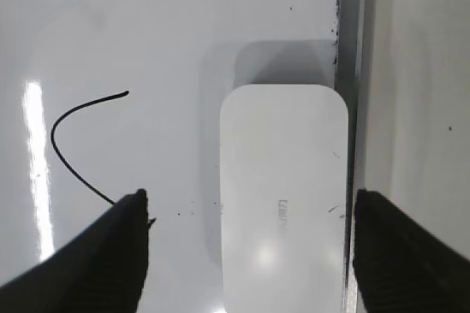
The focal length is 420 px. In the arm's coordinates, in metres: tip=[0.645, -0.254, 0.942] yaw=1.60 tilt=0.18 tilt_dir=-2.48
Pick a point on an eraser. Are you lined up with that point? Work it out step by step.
Eraser: pixel (283, 208)
Going straight down, the gripper lands at: (264, 138)
Gap right in the image ≈ 0.010 m
Gap up in the image ≈ -0.034 m
Image right, in the arm's axes = (cos(yaw), sin(yaw)) = (cos(1.60), sin(1.60)) = (-0.029, 1.000)
Image up, in the arm's axes = (-sin(yaw), cos(yaw)) = (-1.000, -0.029)
Move = gap right × image right + gap up × image up = 0.010 × (-0.029, 1.000) + (-0.034) × (-1.000, -0.029) = (0.034, 0.011) m
Goal = tip + move = (0.645, -0.254) + (0.034, 0.011) = (0.679, -0.243) m
Distance to move = √(0.034² + 0.011²) = 0.036 m
Lined up (within 0.02 m)? 0.036 ≥ 0.02, so no
